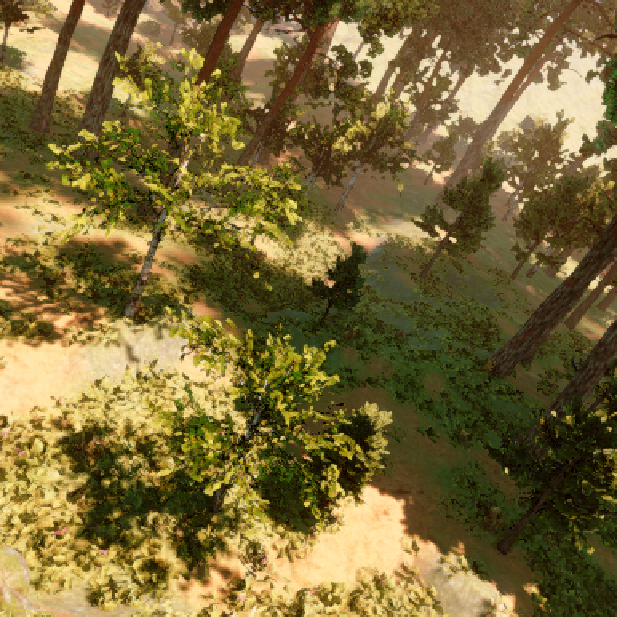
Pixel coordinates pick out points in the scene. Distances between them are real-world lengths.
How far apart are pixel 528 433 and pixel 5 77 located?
33.8 meters

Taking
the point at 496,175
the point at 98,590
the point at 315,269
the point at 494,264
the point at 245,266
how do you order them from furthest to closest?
the point at 494,264 → the point at 315,269 → the point at 496,175 → the point at 245,266 → the point at 98,590

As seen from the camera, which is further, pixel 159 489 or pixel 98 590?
pixel 159 489

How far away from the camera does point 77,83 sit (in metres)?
35.0

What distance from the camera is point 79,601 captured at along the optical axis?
32.9 feet

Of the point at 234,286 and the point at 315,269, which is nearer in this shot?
the point at 234,286

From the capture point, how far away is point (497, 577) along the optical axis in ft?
45.5

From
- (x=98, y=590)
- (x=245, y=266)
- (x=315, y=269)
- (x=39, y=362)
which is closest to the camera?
(x=98, y=590)

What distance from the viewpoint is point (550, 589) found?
14.3 meters

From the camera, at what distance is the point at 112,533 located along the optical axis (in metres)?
11.4

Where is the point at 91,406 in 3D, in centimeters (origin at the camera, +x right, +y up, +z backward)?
(-549, -242, -1399)

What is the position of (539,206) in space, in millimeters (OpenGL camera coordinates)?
(16027, 7099, -33557)

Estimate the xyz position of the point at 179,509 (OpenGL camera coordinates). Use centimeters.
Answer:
(-291, -457, -1275)

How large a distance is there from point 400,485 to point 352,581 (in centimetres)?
356

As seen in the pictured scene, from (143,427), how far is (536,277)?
3801 cm

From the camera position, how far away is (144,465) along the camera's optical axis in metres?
13.3

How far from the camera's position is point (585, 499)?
13.1 metres

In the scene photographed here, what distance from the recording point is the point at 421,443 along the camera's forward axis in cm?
1743

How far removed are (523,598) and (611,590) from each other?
140 inches

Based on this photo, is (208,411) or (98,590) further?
(208,411)

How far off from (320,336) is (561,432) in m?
9.03

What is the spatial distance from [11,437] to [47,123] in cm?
1950

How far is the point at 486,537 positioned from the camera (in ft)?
49.7
